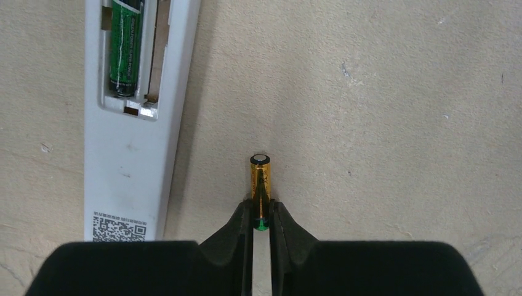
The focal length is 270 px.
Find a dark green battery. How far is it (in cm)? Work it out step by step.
Location: (127, 55)
Edges: (110, 46), (139, 49)
Span in the image = √((139 - 110)² + (49 - 46)²) = 29 px
Actual span ≈ 1.0 cm
Distance from the camera = focal length × actual span / span in the image = 270 × 1.0 / 29 = 9.3 cm
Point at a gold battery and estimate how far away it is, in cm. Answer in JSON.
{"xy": [260, 160], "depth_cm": 13.4}
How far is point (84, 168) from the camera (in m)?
0.116
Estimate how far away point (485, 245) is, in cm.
17.1
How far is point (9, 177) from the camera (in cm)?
14.1
